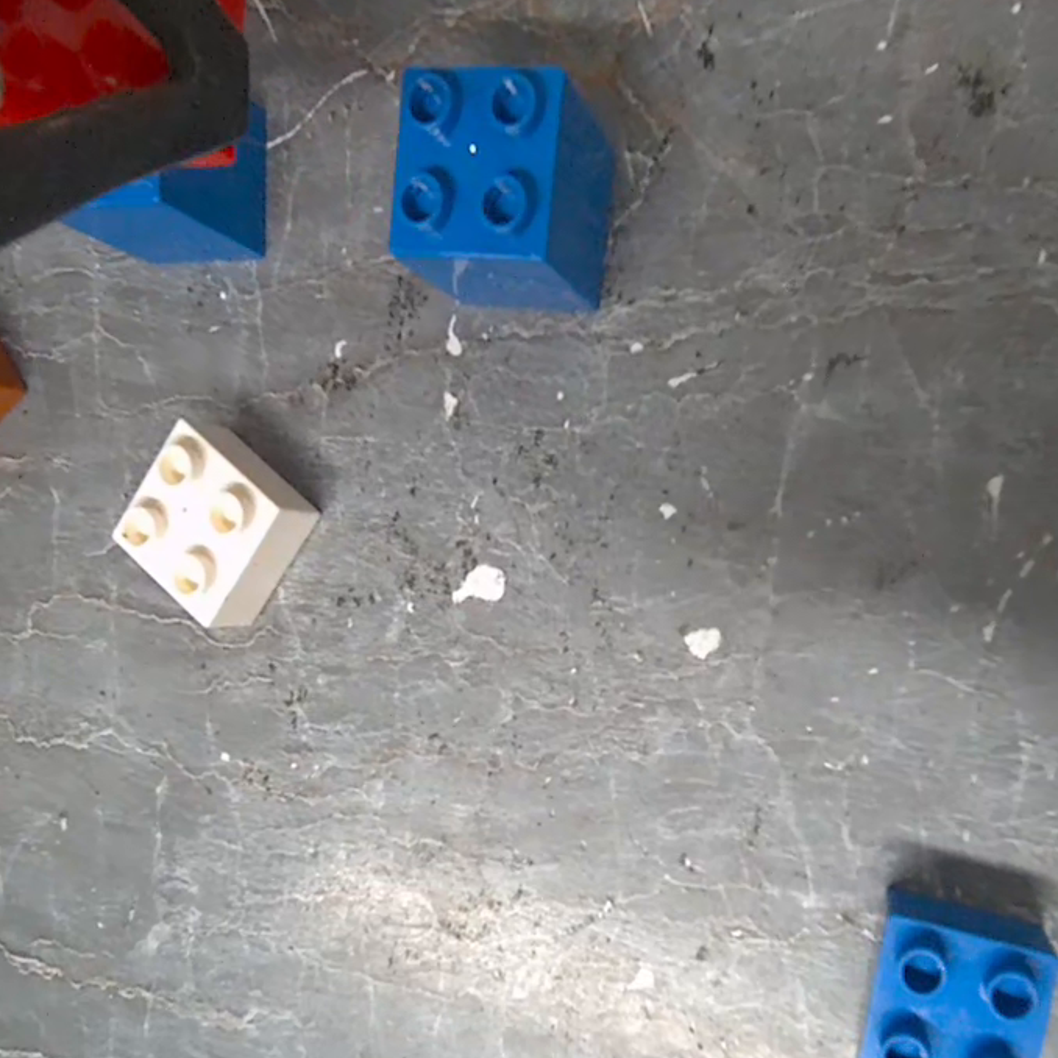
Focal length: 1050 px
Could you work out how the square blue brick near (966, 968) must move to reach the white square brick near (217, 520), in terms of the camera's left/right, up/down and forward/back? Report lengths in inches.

Left 6.0 inches, up 3.3 inches and forward 1.3 inches

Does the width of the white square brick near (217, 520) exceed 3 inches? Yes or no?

No

